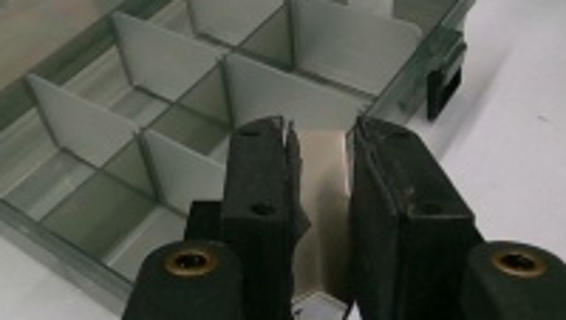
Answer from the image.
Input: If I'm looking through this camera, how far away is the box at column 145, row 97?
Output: 11.4 inches
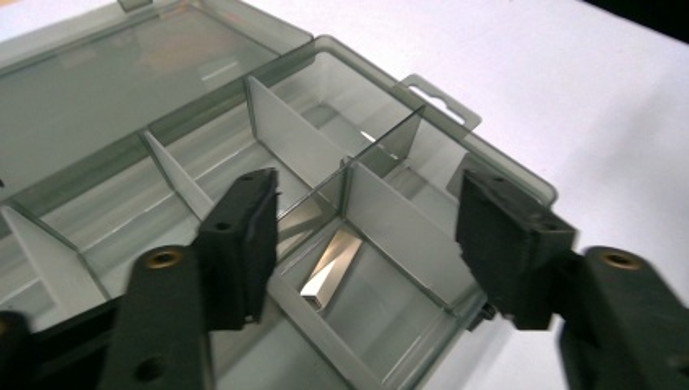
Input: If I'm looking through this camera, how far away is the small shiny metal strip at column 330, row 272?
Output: 5.9 inches
